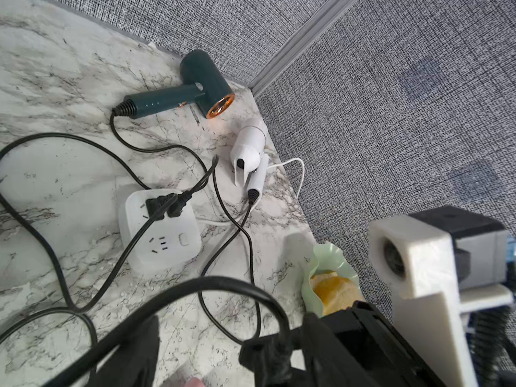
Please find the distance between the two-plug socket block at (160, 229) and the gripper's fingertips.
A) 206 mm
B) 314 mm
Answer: A
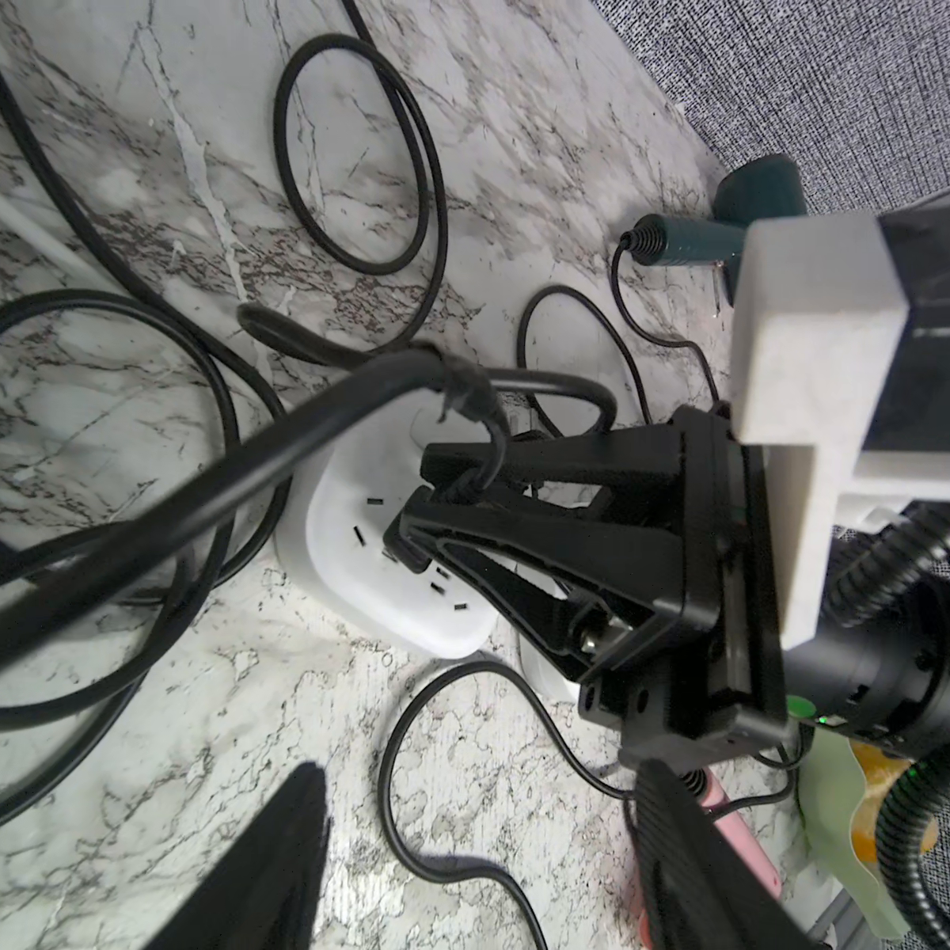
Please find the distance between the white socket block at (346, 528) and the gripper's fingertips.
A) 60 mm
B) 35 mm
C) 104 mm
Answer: C
